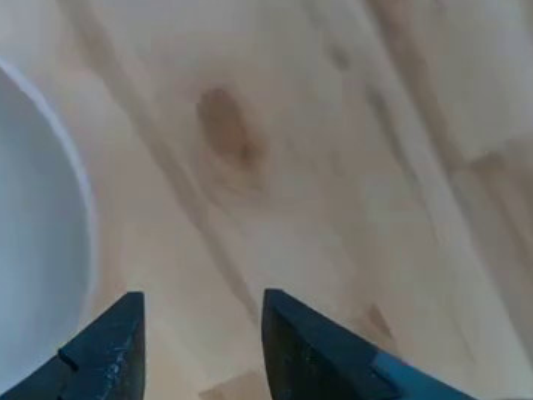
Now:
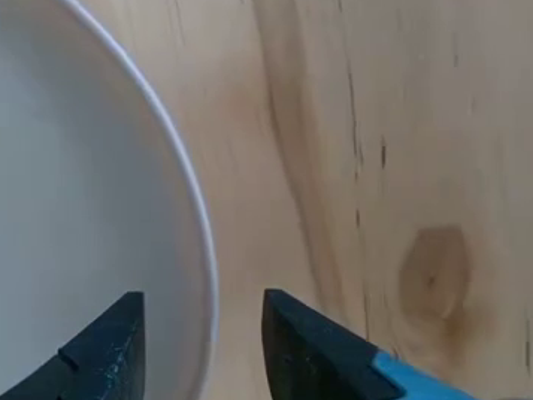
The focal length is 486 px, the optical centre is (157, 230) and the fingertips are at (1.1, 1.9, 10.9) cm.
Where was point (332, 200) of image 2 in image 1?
[141, 95]
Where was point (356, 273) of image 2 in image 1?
[175, 138]
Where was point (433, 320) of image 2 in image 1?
[233, 153]
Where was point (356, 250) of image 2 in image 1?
[169, 122]
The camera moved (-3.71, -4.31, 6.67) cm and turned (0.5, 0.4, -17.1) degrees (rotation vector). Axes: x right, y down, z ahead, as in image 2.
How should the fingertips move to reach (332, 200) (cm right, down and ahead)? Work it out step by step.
Match in image 1: (141, 95)
Lens distortion: small
Without the rotation = (141, 95) rotated by (-0.5, -0.4, 17.1) degrees = (177, 100)
Disparity in x = 177 - 332 = -155 px
Pixels from centre = 177 - 157 = 20 px
Depth = (focal length · move right - pixels from centre · move ahead) / disparity = (486 · (-3.71) - 20 · 6.67) / (-155) = (-1803.06 - 133.4) / (-155) = -1936.46 / (-155) = 12.5 cm
Right of the camera = (x - centre x) · depth / focal length = (332 - 157) · 12.5 / 486 = 4.5 cm
Down from the camera = (y - centre y) · depth / focal length = (200 - 230) · 12.5 / 486 = -0.8 cm
From the fingertips = (right, down, depth) - fingertips = (4.5, -0.8, 12.5) - (1.1, 1.9, 10.9) = (3.4, -2.7, 1.6) cm
Between the fingers? no
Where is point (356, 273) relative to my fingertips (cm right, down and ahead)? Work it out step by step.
Match in image 1: (175, 138)
Lens distortion: small
Without the rotation = (175, 138) rotated by (-0.5, -0.4, 17.1) degrees = (197, 151)
Disparity in x = 197 - 356 = -159 px
Pixels from centre = 197 - 157 = 40 px
Depth = (focal length · move right - pixels from centre · move ahead) / disparity = (486 · (-3.71) - 40 · 6.67) / (-159) = (-1803.06 - 266.8) / (-159) = -2069.86 / (-159) = 13.0 cm
Right of the camera = (x - centre x) · depth / focal length = (356 - 157) · 13.0 / 486 = 5.3 cm
Down from the camera = (y - centre y) · depth / focal length = (273 - 230) · 13.0 / 486 = 1.2 cm
From the fingertips = (right, down, depth) - fingertips = (5.3, 1.2, 13.0) - (1.1, 1.9, 10.9) = (4.2, -0.7, 2.1) cm
Between the fingers? no
